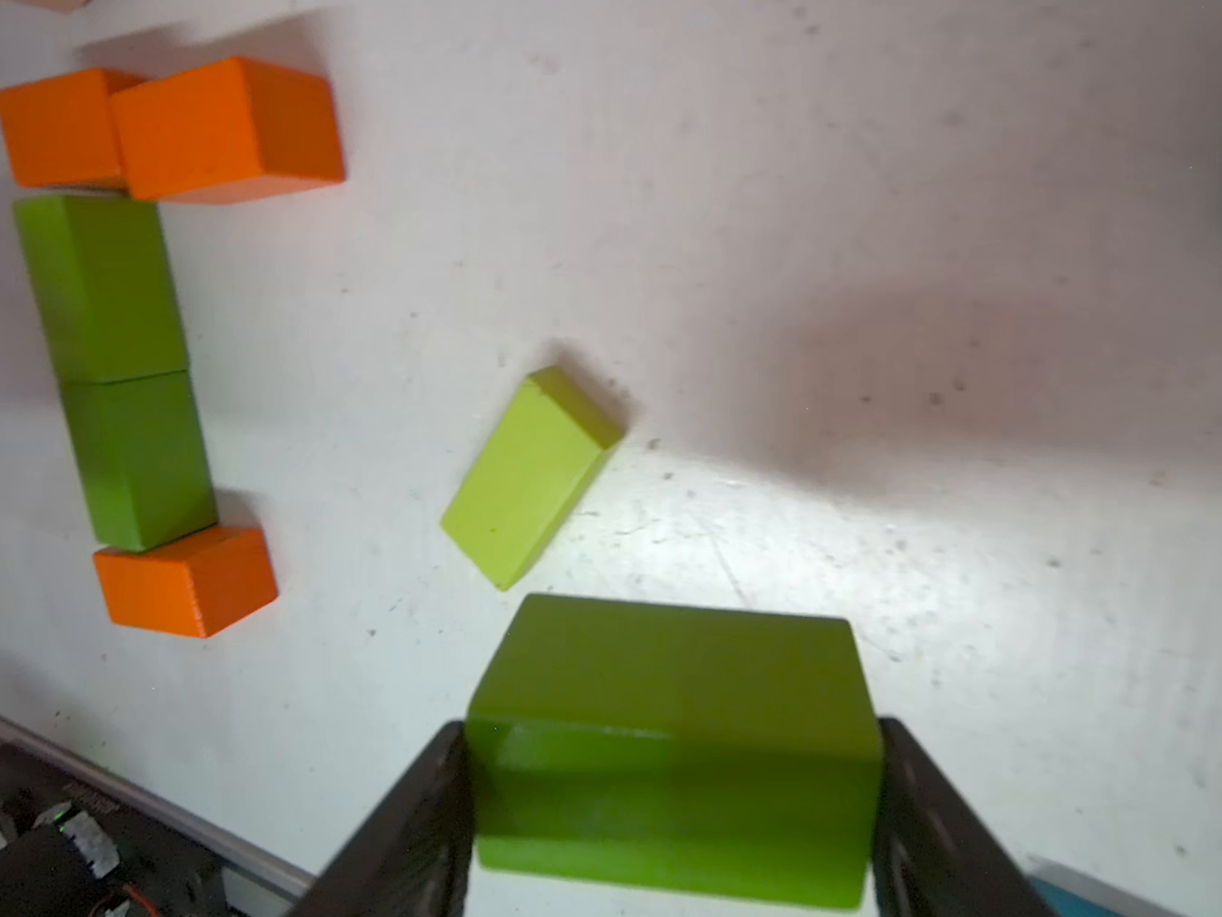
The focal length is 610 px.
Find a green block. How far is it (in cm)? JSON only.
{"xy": [671, 733], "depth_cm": 8.8}
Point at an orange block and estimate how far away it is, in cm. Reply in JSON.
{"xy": [223, 131], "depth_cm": 17.1}
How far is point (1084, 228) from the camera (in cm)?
13.0
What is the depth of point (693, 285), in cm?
16.2
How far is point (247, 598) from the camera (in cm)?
24.0
